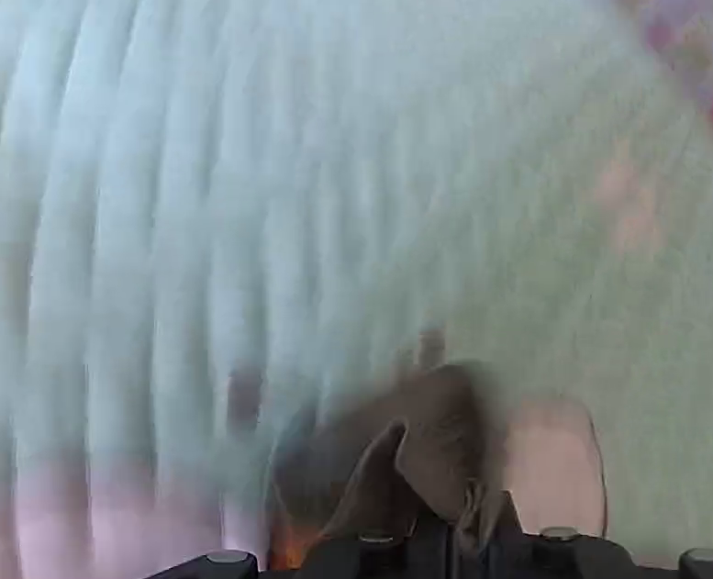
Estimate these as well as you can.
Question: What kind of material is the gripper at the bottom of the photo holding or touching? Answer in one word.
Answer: Fabric

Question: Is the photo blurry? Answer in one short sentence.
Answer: Yes, the photo is blurry.

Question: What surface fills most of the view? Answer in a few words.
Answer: A pale green-blue quilted cloth

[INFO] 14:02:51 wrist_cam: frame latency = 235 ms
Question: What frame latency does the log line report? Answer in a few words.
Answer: 235 ms

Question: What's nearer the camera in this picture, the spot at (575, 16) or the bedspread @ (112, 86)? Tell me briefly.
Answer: It's the bedspread @ (112, 86).

